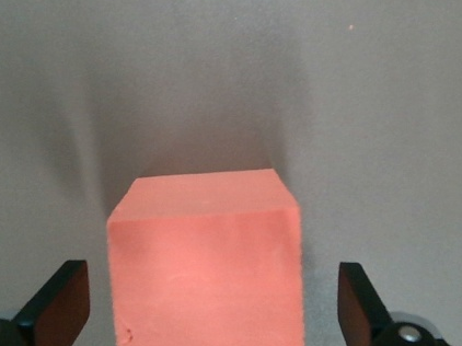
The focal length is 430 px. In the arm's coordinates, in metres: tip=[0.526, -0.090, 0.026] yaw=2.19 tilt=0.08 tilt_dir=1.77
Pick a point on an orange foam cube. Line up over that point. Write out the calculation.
Orange foam cube: at (206, 279)
Going straight down, the gripper lands at: (213, 286)
Error right in the picture ≈ -0.001 m
Error up in the picture ≈ 0.017 m
Picture right, in the arm's axes = (cos(yaw), sin(yaw)) = (cos(2.19), sin(2.19)) = (-0.580, 0.814)
Picture up, in the arm's axes = (-sin(yaw), cos(yaw)) = (-0.814, -0.580)
Move = error right × picture right + error up × picture up = -0.001 × (-0.580, 0.814) + 0.017 × (-0.814, -0.580) = (-0.013, -0.011) m
New position = tip + move = (0.526, -0.090) + (-0.013, -0.011) = (0.513, -0.101) m
Length of the move = √((-0.013)² + (-0.011)²) = 0.017 m
Lined up before moving (within 0.02 m)? 0.017 < 0.02, so yes
